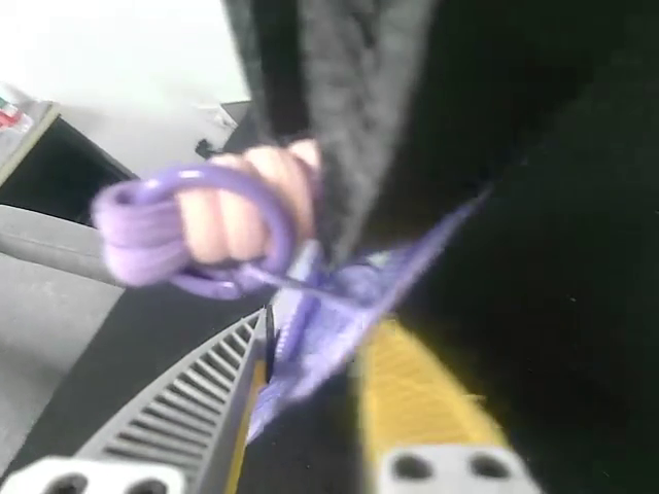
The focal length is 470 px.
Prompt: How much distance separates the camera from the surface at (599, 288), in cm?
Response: 22.8

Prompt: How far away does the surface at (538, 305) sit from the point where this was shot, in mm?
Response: 242

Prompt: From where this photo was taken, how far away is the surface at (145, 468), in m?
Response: 0.070

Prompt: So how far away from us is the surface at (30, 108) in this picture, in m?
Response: 1.431

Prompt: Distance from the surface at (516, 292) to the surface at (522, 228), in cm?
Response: 4.1

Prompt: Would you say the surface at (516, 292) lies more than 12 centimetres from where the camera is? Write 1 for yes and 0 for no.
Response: 1

